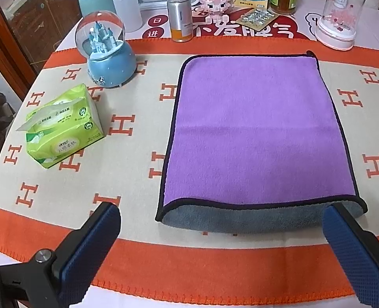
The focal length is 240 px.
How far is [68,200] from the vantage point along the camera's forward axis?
35.6 centimetres

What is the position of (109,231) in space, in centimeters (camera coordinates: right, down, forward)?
(-3.7, 3.6, 10.4)

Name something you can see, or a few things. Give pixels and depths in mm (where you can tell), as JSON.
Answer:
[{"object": "green tissue pack", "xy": [63, 125], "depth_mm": 354}, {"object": "purple towel", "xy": [256, 129], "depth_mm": 374}, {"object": "blue snow globe", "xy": [108, 54], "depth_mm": 406}, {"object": "can", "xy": [180, 16], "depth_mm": 461}, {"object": "glass dome", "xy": [339, 15]}]

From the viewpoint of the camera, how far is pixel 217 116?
394mm

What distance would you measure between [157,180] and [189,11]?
0.361 metres

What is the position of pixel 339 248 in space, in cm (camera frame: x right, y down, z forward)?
(6.4, 4.4, 8.7)

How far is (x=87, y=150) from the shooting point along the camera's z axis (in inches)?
15.67

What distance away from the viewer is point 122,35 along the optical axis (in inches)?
15.82

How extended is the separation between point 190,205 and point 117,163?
145mm

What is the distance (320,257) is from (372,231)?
0.312 ft

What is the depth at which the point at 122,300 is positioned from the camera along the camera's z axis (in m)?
0.276

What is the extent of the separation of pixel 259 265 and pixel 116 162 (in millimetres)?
262

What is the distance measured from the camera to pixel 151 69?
1.568ft

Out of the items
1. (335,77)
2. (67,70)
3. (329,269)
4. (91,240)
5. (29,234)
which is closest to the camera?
(91,240)

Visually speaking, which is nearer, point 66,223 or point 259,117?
point 66,223

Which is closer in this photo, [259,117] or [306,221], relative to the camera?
[306,221]

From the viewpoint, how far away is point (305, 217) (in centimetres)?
28.6

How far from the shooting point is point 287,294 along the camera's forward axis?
25.5 centimetres
